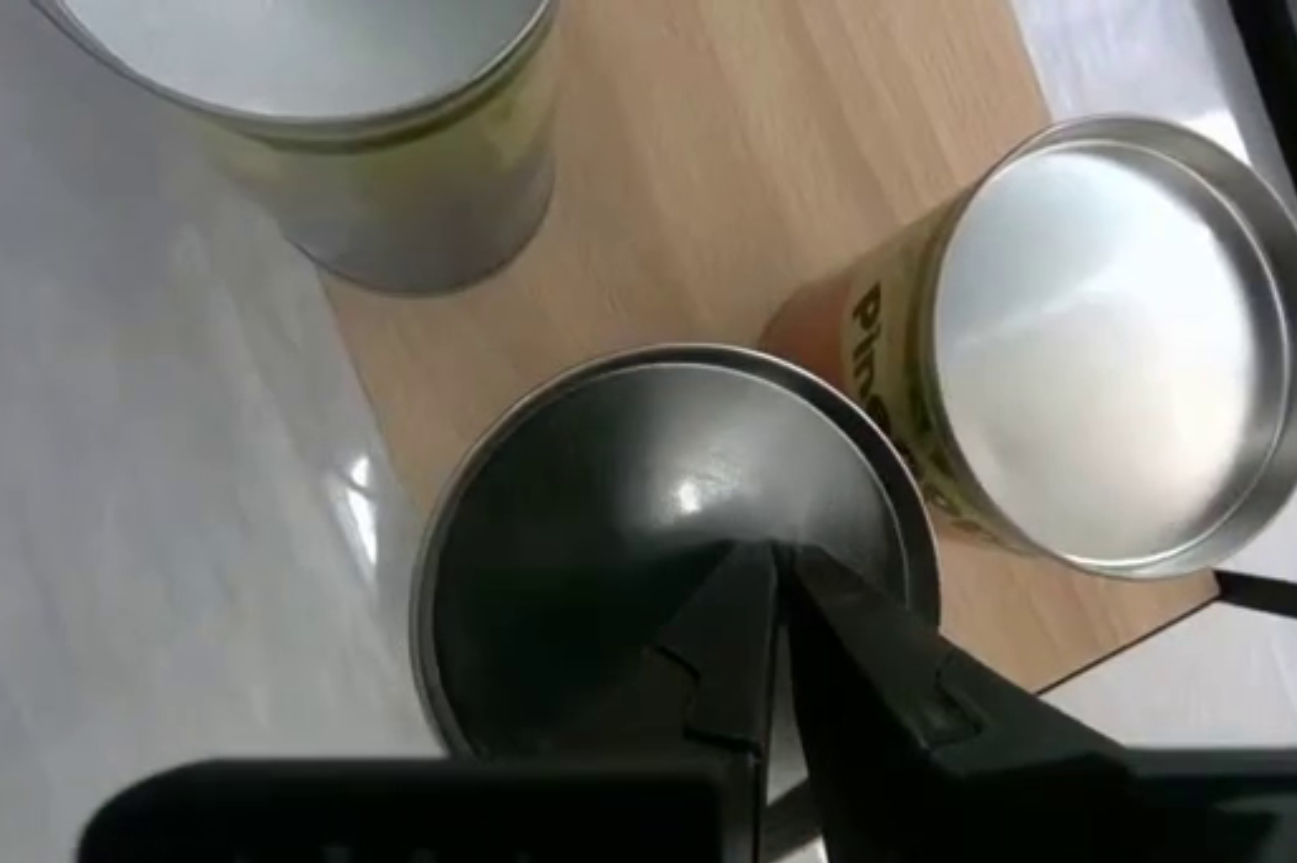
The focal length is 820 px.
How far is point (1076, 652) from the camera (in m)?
0.23
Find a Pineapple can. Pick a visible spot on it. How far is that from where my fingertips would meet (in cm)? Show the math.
Where the fingertips would meet: pixel (793, 594), depth: about 10.9 cm
Pineapple can: pixel (1121, 341), depth: about 12.2 cm
Ahead = object depth - fingertip depth = 12.2 - 10.9 = 1.3 cm
Right of the fingertips: about 5.0 cm
Down from the fingertips: about -3.5 cm
Total distance = sqrt(ahead^2 + right^2 + down^2) = sqrt(1.3^2 + 5.0^2 + (-3.5)^2) = 6.2 cm
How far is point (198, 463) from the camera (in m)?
0.22
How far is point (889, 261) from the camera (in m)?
0.14
